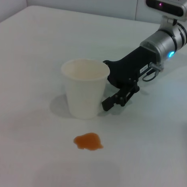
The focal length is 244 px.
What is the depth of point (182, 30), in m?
0.463
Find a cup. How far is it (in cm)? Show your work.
Pixel: (84, 88)
Edge pixels: (85, 59), (85, 119)
Size in the image = 119 − 59 = 60 px
True size ≈ 9.9 cm
Distance from the camera = focal length × true size / size in the image = 244 × 9.9 / 60 = 40.3 cm
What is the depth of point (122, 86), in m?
0.416
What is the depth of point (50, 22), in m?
0.764
